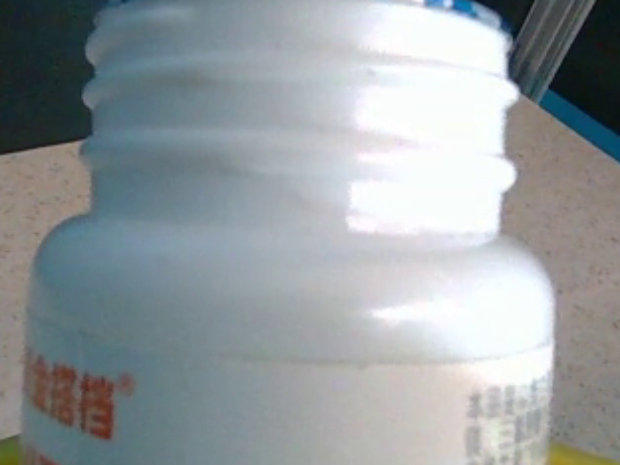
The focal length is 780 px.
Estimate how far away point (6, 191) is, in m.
0.459
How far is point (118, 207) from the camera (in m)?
0.061
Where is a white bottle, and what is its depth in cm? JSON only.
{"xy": [289, 328], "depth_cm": 5.2}
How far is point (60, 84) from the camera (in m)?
0.479
